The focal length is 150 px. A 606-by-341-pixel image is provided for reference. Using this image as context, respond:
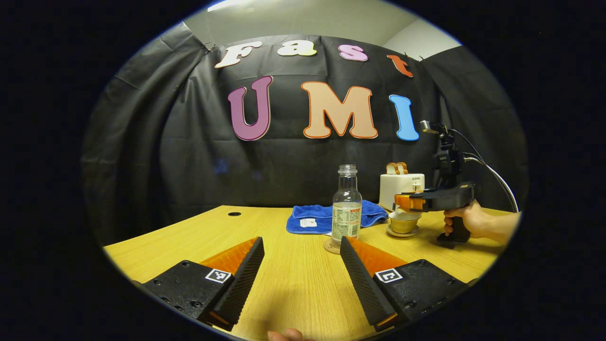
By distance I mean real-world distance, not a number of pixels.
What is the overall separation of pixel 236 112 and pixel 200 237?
2.033 ft

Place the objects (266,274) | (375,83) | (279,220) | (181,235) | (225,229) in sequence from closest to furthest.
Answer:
(266,274)
(181,235)
(225,229)
(279,220)
(375,83)

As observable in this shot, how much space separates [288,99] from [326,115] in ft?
0.64

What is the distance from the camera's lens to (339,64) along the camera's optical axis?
24.17 inches

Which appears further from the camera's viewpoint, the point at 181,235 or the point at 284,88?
the point at 284,88

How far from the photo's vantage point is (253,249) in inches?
4.51

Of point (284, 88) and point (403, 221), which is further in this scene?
point (284, 88)

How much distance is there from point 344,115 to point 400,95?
0.41 meters

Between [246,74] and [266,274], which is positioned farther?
[246,74]

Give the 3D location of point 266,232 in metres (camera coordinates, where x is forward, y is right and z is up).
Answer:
(0.381, -0.099, -0.186)

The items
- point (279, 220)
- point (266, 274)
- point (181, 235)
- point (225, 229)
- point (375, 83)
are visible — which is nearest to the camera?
point (266, 274)

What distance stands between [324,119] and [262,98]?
27.4cm

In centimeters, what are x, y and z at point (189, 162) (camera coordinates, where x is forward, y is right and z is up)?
(62.6, -58.8, 6.7)

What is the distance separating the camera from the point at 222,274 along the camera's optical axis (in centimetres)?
6.4

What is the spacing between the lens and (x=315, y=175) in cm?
65.1

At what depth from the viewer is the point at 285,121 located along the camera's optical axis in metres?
0.62

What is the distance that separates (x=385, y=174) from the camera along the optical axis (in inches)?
22.90

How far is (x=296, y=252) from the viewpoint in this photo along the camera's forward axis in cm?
27.4

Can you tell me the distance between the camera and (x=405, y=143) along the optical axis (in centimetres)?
60.1

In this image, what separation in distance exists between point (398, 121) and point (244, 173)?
812 millimetres

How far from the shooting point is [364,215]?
16.85 inches

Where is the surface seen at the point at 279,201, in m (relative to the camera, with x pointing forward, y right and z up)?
(0.678, -0.106, -0.146)

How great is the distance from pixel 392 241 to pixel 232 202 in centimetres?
67.8
